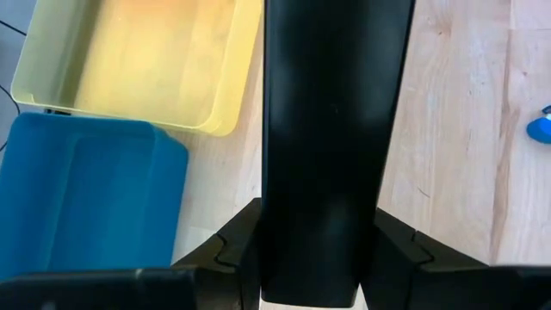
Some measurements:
**Where along the depth axis is pixel column 211, row 179, counting from the camera in meters? Return JSON.**
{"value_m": 0.301}

**What's the camera's distance to pixel column 71, row 201 in meters? Return JSON.**
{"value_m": 0.345}

**What's the distance from my viewpoint to pixel column 71, row 90 in meters? Return JSON.**
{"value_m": 0.370}

